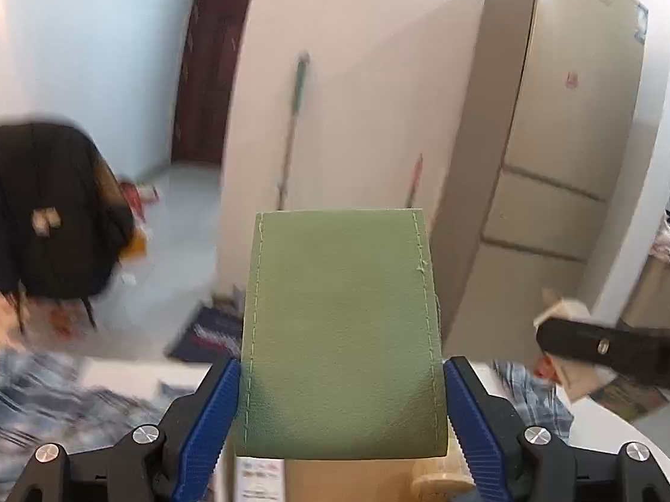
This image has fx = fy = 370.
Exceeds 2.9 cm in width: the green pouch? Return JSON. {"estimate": true}
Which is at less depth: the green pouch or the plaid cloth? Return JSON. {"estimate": "green pouch"}
